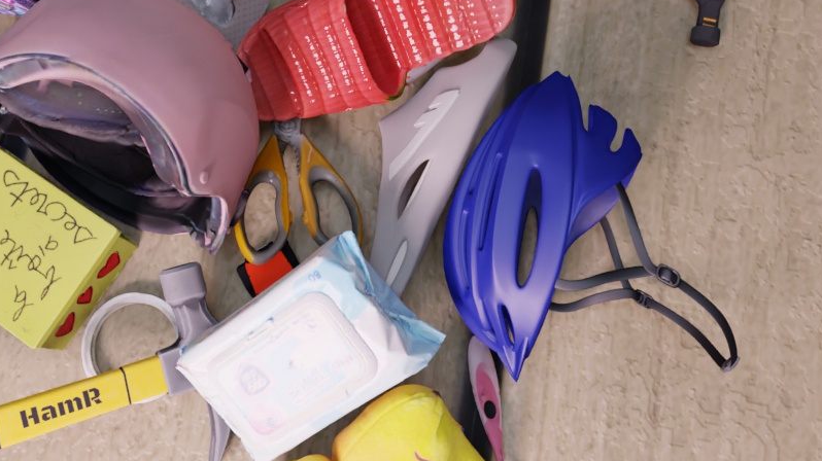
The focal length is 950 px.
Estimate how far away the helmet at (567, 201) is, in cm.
71.3
